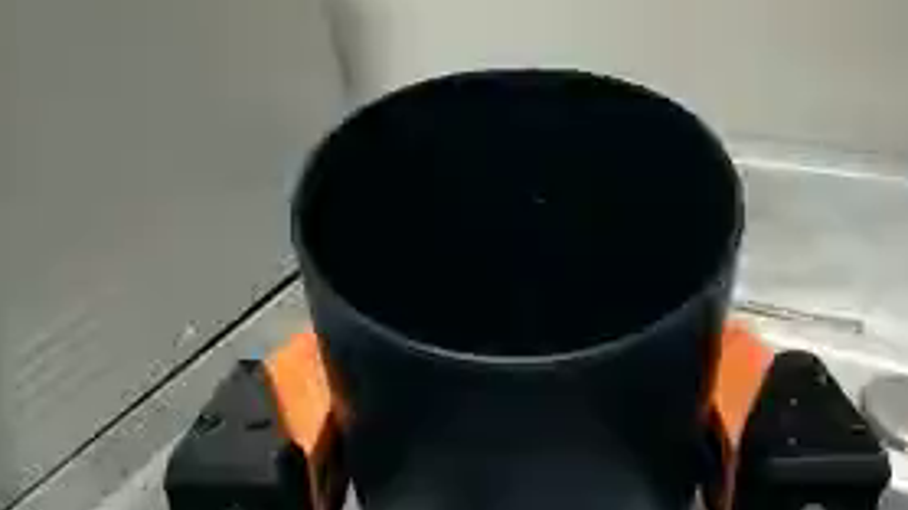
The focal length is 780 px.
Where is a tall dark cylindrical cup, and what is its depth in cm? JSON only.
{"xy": [520, 233], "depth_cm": 17.7}
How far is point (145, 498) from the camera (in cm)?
40.1
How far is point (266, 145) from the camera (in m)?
0.49
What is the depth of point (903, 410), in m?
0.40
